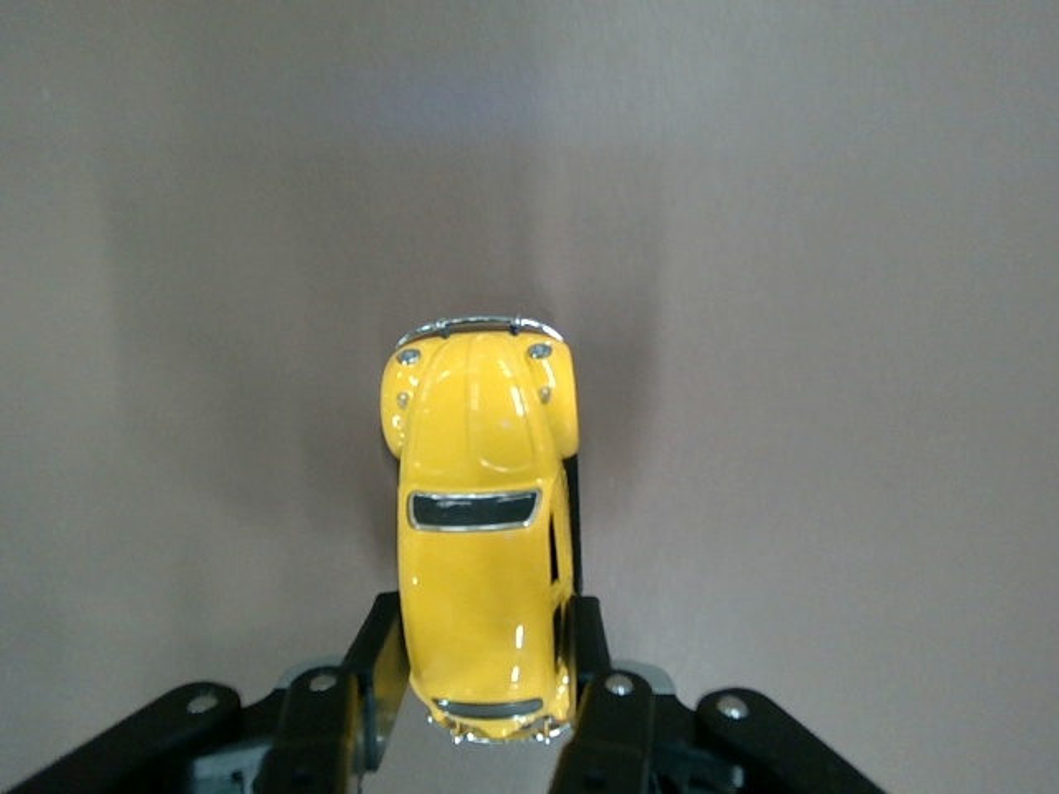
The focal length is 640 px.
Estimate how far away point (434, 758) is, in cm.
18.0
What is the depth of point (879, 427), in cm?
16.7
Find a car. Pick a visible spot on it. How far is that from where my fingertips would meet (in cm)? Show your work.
Where the fingertips would meet: pixel (491, 632), depth ≈ 16.4 cm
Car: pixel (480, 515), depth ≈ 12.9 cm
Ahead = object depth − fingertip depth = 12.9 − 16.4 = -3.5 cm
Right of the fingertips ≈ 0.0 cm
Down from the fingertips ≈ -3.7 cm
Total distance = √(ahead² + right² + down²) = √((-3.5)² + 0.0² + (-3.7)²) = 5.1 cm
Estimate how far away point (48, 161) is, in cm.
15.5
